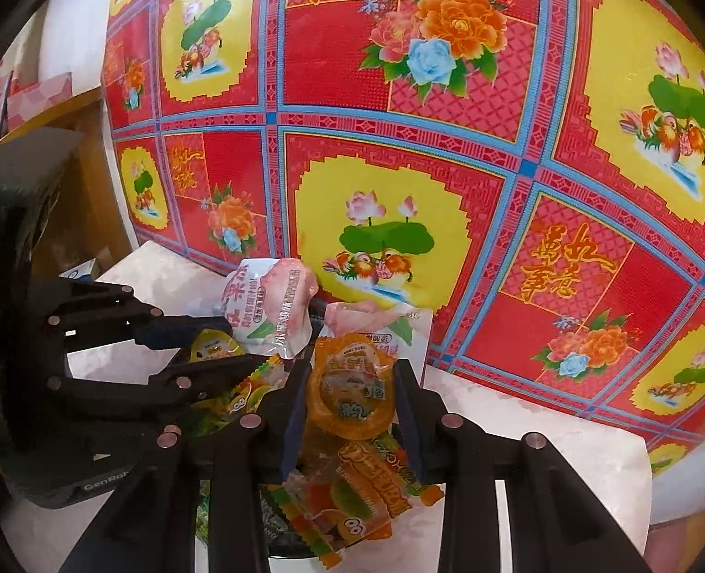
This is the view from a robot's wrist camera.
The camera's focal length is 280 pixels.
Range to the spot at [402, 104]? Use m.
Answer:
Estimated at 0.116 m.
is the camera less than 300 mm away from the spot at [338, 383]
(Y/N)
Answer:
Y
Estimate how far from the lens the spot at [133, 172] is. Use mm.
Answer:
That's 249 mm.
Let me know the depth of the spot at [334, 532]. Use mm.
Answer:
About 79 mm from the camera.
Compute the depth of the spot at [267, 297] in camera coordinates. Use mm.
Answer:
Roughly 181 mm from the viewpoint.
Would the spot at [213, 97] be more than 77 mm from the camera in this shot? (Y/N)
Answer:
Y
